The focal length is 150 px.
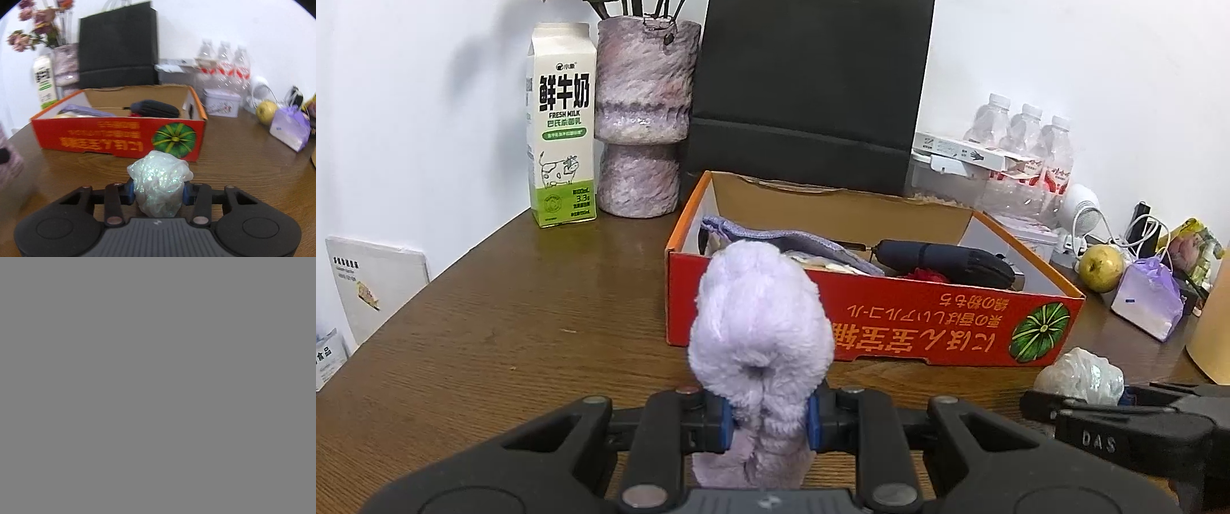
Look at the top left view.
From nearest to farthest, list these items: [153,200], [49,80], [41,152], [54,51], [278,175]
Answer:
[153,200] → [278,175] → [41,152] → [54,51] → [49,80]

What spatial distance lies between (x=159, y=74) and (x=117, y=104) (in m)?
0.153

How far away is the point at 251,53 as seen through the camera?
0.373 metres

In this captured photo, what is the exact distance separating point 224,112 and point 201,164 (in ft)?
0.752

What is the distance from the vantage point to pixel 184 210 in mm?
138

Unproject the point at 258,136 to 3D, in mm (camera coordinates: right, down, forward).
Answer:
(236, -14, 287)

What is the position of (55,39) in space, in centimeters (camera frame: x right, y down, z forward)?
(-35.7, -35.6, 31.5)

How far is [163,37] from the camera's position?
0.403 m

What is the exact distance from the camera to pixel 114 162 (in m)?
0.219

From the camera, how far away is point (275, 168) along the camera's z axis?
0.195m

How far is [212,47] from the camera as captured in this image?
39.2 centimetres

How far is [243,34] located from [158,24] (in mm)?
300

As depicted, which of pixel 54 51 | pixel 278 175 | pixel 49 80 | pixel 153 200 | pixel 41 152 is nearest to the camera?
pixel 153 200

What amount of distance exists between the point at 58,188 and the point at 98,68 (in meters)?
0.364

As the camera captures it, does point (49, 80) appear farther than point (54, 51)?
Yes

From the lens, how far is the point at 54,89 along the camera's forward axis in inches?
16.02

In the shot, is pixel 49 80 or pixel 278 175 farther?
pixel 49 80

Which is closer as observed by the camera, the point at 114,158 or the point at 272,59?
the point at 114,158

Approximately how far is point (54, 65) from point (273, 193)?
0.662 m

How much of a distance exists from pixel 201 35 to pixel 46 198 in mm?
578

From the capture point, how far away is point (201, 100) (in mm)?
415

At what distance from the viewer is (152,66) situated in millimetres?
359

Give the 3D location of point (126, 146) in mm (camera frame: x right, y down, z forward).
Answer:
(-47, 5, 214)
